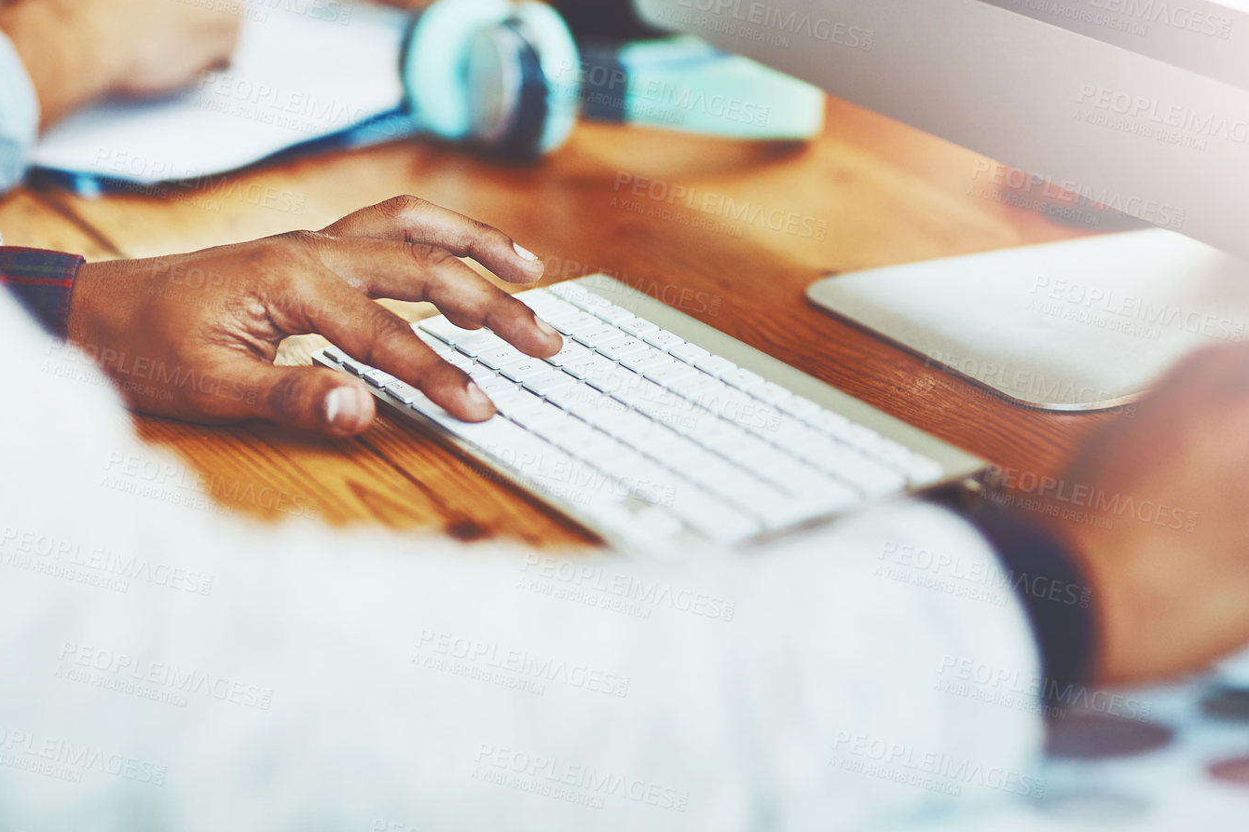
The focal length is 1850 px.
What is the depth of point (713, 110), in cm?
100.7
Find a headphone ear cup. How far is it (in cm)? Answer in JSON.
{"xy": [448, 59], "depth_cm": 94.4}
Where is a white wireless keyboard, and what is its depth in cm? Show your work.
Location: (667, 425)
Endpoints: (319, 352), (982, 469)
Apparent span = sqrt((982 - 319)^2 + (469 - 352)^2) = 673 px
Real span: about 24.5 cm
Depth = focal length * real span / apparent span = 1850 * 24.5 / 673 = 67.3 cm
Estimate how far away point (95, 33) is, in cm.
97.7
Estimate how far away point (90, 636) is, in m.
0.59
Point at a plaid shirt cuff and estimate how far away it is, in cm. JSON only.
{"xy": [38, 281], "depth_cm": 73.0}
